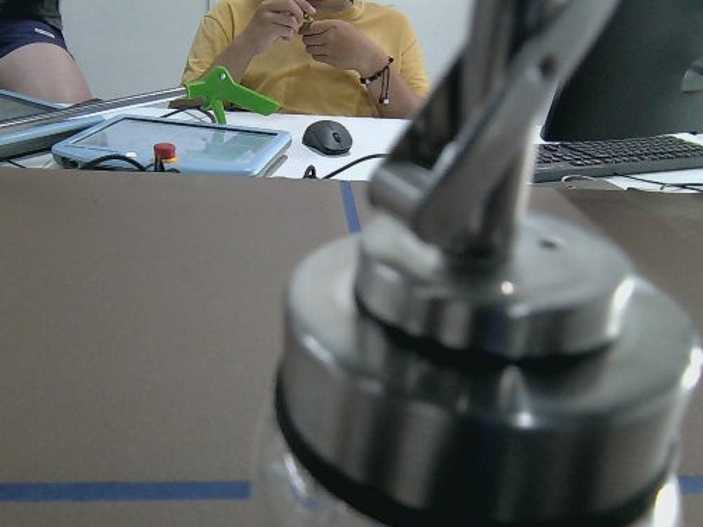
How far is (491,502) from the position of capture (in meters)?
0.182

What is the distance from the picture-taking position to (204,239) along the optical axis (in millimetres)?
484

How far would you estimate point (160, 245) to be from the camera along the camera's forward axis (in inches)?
18.41

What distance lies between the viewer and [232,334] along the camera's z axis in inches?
14.59

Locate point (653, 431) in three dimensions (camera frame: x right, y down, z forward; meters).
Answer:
(0.096, 0.054, 0.207)

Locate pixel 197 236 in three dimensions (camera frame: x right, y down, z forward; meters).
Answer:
(-0.117, -0.020, 0.488)

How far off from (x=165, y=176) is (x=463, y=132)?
0.472 m

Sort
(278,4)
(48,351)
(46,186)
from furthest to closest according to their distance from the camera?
(278,4)
(46,186)
(48,351)

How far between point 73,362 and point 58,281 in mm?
96

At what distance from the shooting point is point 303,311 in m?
0.213

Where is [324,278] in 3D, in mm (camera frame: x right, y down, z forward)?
(-9, 5, 225)

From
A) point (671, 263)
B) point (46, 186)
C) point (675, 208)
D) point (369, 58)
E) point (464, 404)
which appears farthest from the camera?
point (369, 58)

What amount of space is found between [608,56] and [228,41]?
930 mm

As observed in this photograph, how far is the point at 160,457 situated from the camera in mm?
277

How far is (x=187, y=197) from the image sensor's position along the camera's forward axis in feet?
1.828

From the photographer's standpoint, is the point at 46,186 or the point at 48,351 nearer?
the point at 48,351

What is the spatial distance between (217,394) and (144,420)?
0.037 metres

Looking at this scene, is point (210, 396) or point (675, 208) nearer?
point (210, 396)

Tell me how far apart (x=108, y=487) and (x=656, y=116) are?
0.704 meters

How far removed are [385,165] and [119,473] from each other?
0.572ft

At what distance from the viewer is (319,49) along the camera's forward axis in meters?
1.267

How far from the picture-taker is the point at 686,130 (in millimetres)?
788
